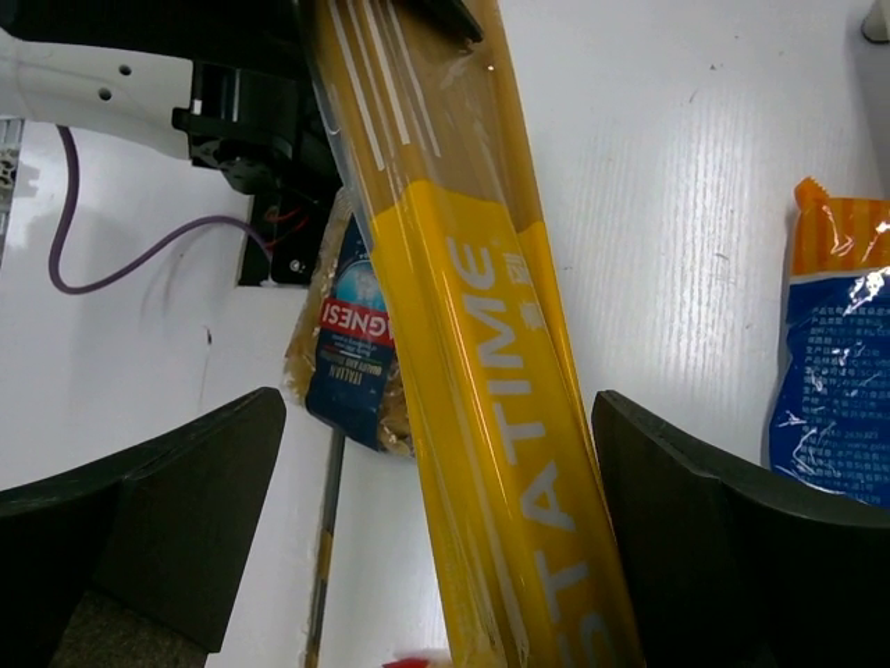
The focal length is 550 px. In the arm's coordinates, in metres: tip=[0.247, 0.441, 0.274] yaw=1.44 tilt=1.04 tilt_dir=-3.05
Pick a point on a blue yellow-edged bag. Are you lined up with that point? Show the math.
Blue yellow-edged bag: pixel (835, 376)
Going straight down, the gripper lands at: (436, 400)
Error right in the picture ≈ 0.148 m
Error up in the picture ≈ 0.014 m
Picture right, in the arm's axes = (cos(yaw), sin(yaw)) = (cos(1.44), sin(1.44)) = (0.130, 0.991)
Picture up, in the arm's axes = (-sin(yaw), cos(yaw)) = (-0.991, 0.130)
Move = error right × picture right + error up × picture up = 0.148 × (0.130, 0.991) + 0.014 × (-0.991, 0.130) = (0.005, 0.148) m
Target = tip + move = (0.247, 0.441) + (0.005, 0.148) = (0.252, 0.589) m
Distance to move = √(0.005² + 0.148²) = 0.148 m
Lined up (within 0.02 m)? 0.148 ≥ 0.02, so no
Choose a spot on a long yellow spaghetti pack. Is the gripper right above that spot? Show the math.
Long yellow spaghetti pack: pixel (487, 348)
Going straight down, the gripper lands at: (436, 400)
Error right in the picture ≈ 0.023 m
Error up in the picture ≈ 0.012 m
Picture right, in the arm's axes = (cos(yaw), sin(yaw)) = (cos(1.44), sin(1.44)) = (0.130, 0.991)
Picture up, in the arm's axes = (-sin(yaw), cos(yaw)) = (-0.991, 0.130)
Move = error right × picture right + error up × picture up = 0.023 × (0.130, 0.991) + 0.012 × (-0.991, 0.130) = (-0.009, 0.024) m
Target = tip + move = (0.247, 0.441) + (-0.009, 0.024) = (0.238, 0.465) m
Distance to move = √((-0.009)² + 0.024²) = 0.026 m
Lined up (within 0.02 m)? 0.026 ≥ 0.02, so no
